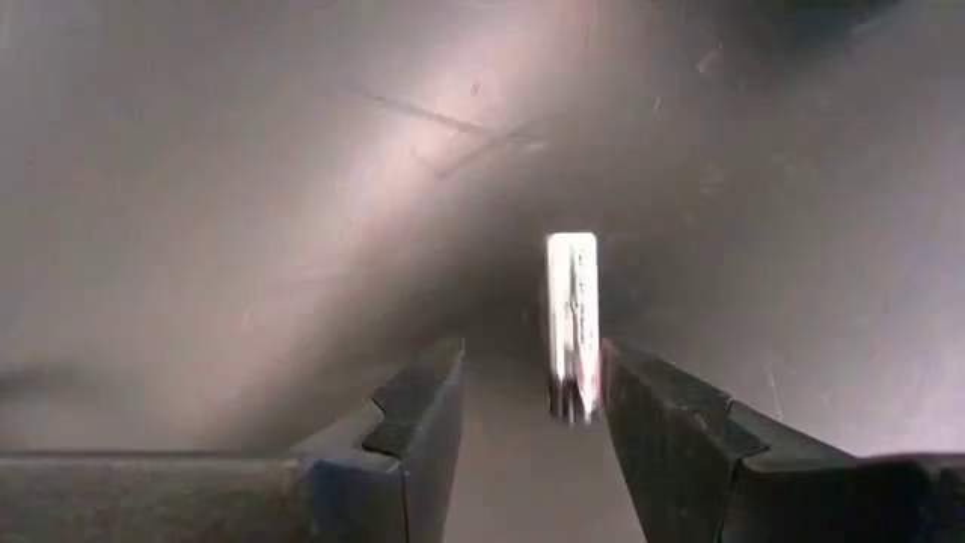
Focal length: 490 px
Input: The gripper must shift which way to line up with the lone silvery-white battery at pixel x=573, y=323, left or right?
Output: Right.
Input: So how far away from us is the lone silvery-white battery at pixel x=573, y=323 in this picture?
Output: 130 mm.
